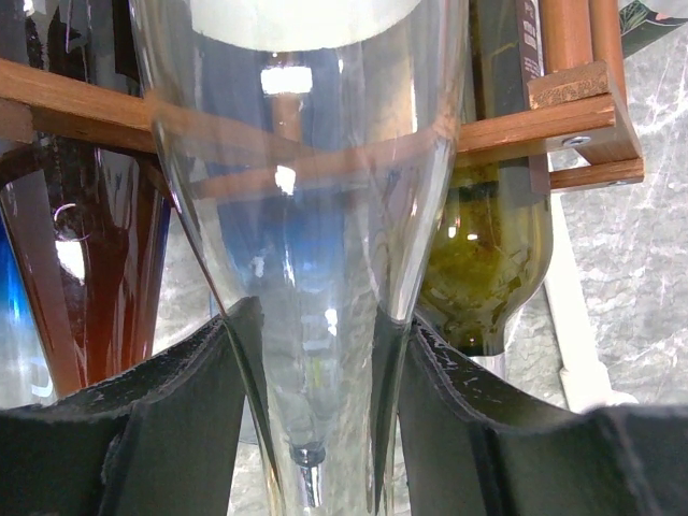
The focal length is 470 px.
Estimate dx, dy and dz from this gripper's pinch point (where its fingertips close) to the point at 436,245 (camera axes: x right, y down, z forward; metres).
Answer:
(0.043, -0.023, 0.037)

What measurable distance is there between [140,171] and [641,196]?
0.406 m

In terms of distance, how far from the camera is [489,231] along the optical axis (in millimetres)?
185

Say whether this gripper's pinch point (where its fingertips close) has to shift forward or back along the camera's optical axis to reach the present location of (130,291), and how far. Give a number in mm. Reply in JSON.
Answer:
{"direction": "forward", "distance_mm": 27}

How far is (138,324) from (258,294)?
0.089 metres

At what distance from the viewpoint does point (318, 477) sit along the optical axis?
0.124 m

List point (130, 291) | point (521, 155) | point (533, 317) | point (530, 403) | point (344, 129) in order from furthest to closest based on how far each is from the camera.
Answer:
point (533, 317), point (130, 291), point (521, 155), point (344, 129), point (530, 403)

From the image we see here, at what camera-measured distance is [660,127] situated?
0.409m

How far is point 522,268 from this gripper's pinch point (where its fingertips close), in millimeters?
90

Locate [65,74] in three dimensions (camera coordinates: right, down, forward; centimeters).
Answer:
(-9.2, -6.1, 15.3)

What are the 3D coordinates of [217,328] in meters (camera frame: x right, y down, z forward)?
(-0.032, 0.018, 0.116)

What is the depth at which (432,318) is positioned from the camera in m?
0.198

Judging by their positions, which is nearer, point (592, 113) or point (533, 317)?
point (592, 113)

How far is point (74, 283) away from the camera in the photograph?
168mm

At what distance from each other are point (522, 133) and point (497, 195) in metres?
0.055

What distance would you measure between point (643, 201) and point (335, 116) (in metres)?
0.394

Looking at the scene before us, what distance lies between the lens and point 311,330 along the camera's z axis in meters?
0.116

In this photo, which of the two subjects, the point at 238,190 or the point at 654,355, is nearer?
the point at 238,190

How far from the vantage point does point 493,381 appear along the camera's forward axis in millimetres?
87

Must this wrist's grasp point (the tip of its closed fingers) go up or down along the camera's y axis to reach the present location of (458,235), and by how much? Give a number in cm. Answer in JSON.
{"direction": "up", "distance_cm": 2.7}

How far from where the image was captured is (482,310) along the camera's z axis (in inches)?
7.45

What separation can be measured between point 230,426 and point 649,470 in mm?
95

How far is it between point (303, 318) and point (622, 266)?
0.373 meters

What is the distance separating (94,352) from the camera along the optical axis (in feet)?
0.563

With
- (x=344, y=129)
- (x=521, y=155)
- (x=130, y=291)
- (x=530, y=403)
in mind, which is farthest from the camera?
(x=130, y=291)

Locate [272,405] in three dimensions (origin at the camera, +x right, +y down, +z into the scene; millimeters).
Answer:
(-19, 38, 120)

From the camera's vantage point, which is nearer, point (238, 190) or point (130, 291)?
point (238, 190)
